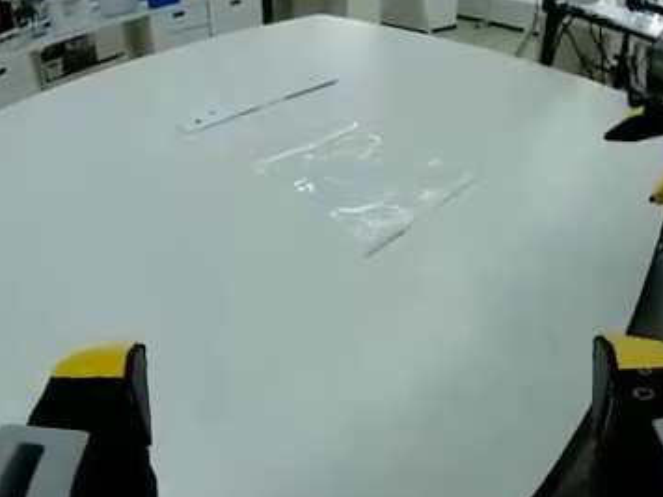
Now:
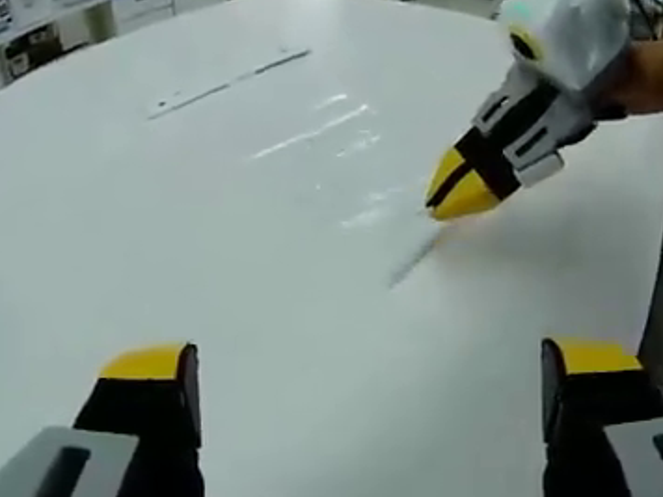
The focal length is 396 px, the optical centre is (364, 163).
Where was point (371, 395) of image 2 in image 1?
[369, 383]
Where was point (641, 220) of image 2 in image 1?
[636, 248]
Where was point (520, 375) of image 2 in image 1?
[504, 377]
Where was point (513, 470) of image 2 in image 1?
[489, 460]
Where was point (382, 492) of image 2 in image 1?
[369, 468]
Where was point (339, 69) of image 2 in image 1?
[366, 99]
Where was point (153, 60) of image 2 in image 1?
[191, 79]
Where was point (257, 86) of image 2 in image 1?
[289, 110]
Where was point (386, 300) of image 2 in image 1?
[390, 304]
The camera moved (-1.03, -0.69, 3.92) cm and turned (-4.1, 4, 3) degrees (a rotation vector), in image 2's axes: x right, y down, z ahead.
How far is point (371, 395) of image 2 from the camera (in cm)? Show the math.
In image 1: (369, 383)
Lens distortion: too large to triangulate
Depth: about 20.1 cm
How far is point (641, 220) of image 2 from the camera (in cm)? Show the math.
In image 1: (636, 248)
Lens distortion: too large to triangulate
Depth: about 30.7 cm
